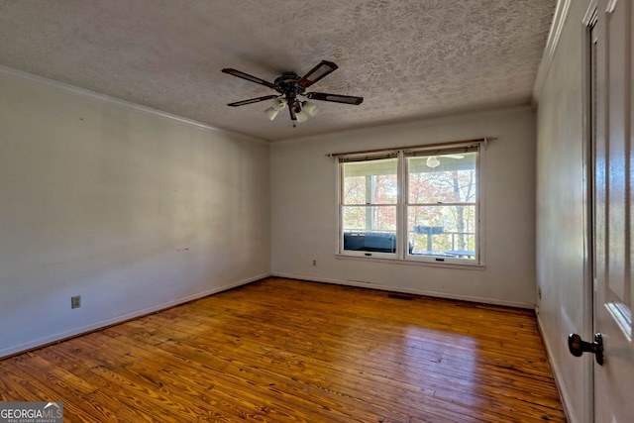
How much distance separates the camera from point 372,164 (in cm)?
493

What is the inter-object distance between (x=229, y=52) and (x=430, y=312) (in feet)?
11.5

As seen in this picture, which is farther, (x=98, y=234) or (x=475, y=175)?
(x=475, y=175)

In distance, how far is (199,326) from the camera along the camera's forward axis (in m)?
3.34

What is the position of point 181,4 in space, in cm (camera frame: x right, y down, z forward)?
(-84, -128, 189)

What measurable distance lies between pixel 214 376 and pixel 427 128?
402 cm

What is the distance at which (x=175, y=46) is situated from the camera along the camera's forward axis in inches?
92.7

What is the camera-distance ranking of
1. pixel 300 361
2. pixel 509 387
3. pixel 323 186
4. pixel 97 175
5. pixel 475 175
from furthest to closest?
pixel 323 186 > pixel 475 175 > pixel 97 175 > pixel 300 361 > pixel 509 387

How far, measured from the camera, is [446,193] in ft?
14.3

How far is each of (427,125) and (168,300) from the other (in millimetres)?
4309

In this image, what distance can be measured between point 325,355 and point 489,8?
2830 mm

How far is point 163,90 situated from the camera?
3217 mm

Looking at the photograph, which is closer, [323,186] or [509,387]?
[509,387]

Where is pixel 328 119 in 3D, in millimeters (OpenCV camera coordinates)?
(161, -1302, 4309)

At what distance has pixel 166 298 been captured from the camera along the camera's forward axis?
3.99 m

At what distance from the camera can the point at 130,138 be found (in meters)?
3.59

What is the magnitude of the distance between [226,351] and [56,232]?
6.68ft

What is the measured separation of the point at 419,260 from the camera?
447 centimetres

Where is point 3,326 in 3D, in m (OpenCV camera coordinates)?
(-2.72, 1.00, 2.65)

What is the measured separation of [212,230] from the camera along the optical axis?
15.3 feet

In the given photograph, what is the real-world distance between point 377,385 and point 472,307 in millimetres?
2313

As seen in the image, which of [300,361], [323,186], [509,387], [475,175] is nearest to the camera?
[509,387]

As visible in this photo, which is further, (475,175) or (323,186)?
(323,186)
